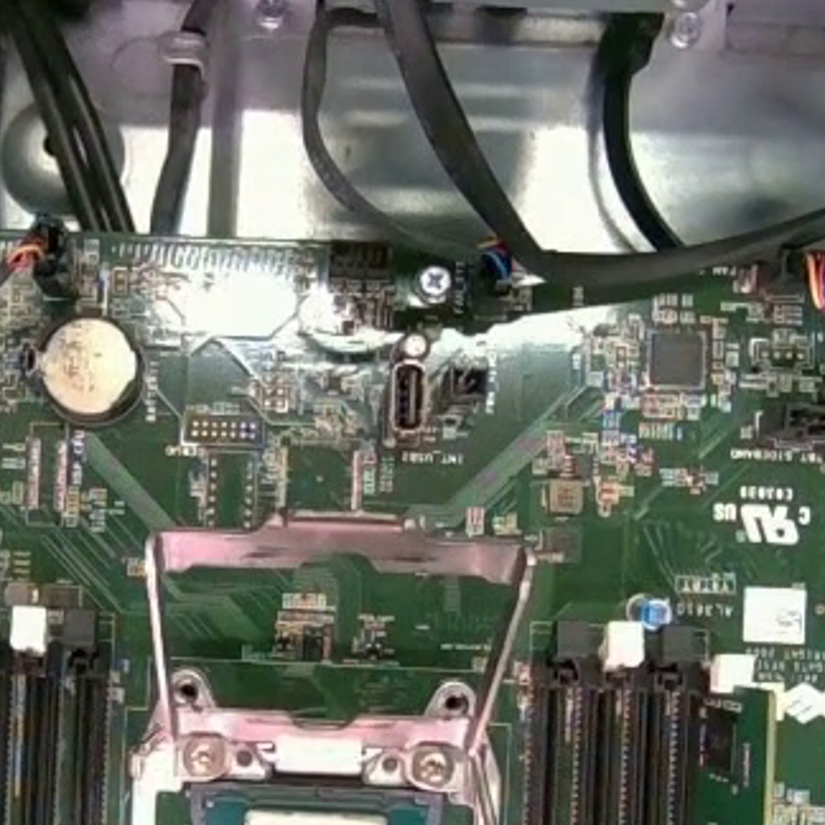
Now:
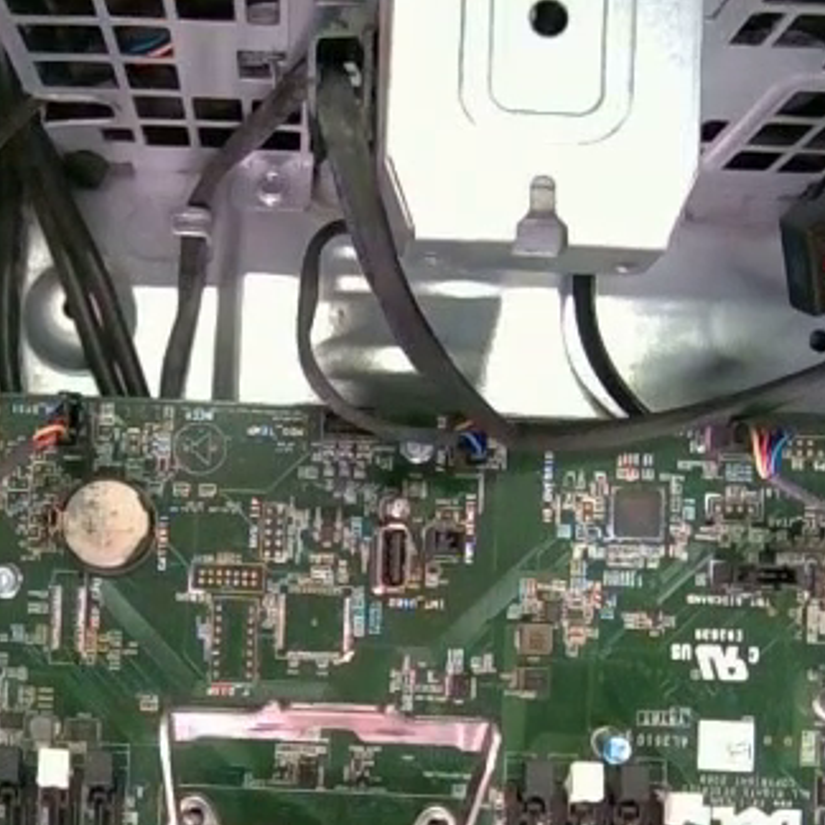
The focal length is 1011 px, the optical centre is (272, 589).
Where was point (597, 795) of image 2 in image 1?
[635, 659]
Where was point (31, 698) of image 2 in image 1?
[6, 563]
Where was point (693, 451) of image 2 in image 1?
[737, 292]
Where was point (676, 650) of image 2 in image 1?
[719, 510]
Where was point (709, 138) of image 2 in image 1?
out of view
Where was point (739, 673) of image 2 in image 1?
[789, 535]
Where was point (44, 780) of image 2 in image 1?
[19, 644]
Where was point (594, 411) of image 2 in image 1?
[629, 250]
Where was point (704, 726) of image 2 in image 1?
[750, 594]
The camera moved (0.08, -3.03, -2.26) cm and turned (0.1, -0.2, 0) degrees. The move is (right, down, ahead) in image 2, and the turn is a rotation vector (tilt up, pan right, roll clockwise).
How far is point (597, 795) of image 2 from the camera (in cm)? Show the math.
Match in image 1: (635, 659)
Lens distortion: small
Corrected for the turn = (635, 659) rotated by (-0.1, 0.2, 0) degrees = (639, 661)
Shift in y = 661 - 795 = -134 px
Pixels from centre = 661 - 589 = 72 px
Depth = (focal length * move down - pixels from centre * move ahead) / shift = (1011 * (-3.03) - 72 * (-2.26)) / (-134) = (-3063.33 - (-162.72)) / (-134) = -2900.61 / (-134) = 21.6 cm
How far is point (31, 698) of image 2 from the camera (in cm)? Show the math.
Match in image 1: (6, 563)
Lens distortion: small
Corrected for the turn = (6, 563) rotated by (-0.1, 0.2, 0) degrees = (10, 565)
Shift in y = 565 - 698 = -133 px
Pixels from centre = 565 - 589 = -24 px
Depth = (focal length * move down - pixels from centre * move ahead) / shift = (1011 * (-3.03) - (-24) * (-2.26)) / (-133) = (-3063.33 - 54.24) / (-133) = -3117.57 / (-133) = 23.4 cm
